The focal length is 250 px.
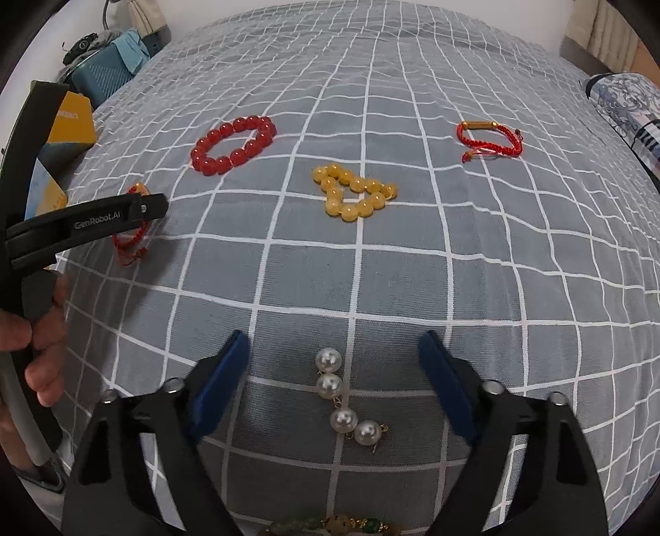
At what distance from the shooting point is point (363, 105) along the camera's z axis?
8.17 inches

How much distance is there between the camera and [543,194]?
150mm

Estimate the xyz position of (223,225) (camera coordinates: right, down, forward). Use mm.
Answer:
(-70, -27, 145)

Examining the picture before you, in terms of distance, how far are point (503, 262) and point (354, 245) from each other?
89 mm

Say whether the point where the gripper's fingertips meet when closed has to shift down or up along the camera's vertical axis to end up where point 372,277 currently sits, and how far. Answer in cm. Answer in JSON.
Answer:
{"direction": "up", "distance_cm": 3.2}

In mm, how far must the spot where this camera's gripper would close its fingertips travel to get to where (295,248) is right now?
53

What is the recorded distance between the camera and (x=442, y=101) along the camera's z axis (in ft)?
0.727

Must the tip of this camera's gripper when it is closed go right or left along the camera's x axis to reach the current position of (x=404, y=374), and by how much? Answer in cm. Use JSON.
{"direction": "right", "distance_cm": 3.0}

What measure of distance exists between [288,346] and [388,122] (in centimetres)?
19.2

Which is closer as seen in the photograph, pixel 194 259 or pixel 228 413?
pixel 228 413

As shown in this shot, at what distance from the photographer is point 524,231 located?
13.6 centimetres

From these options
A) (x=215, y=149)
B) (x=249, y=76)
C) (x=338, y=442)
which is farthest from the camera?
(x=249, y=76)

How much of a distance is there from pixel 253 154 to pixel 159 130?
0.186m

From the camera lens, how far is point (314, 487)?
0.263 feet

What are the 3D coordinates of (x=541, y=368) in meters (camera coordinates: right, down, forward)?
(0.113, 0.055, 0.098)

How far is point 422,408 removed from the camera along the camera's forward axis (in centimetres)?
9.7

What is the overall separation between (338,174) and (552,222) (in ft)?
0.545

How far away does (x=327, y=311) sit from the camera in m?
0.121

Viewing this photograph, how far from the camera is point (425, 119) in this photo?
0.631ft

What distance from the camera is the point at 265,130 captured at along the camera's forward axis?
0.186 m

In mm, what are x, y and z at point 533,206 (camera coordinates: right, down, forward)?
(148, -47, 146)

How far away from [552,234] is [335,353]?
172mm

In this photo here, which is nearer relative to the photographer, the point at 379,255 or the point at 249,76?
the point at 379,255

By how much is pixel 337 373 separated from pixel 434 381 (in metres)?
0.043

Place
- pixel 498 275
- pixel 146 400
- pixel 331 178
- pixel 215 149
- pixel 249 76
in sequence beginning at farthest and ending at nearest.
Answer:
pixel 249 76 → pixel 215 149 → pixel 331 178 → pixel 498 275 → pixel 146 400

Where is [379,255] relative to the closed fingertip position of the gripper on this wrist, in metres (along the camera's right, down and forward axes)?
(0.021, -0.043, 0.003)

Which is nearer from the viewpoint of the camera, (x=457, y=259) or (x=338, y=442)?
(x=338, y=442)
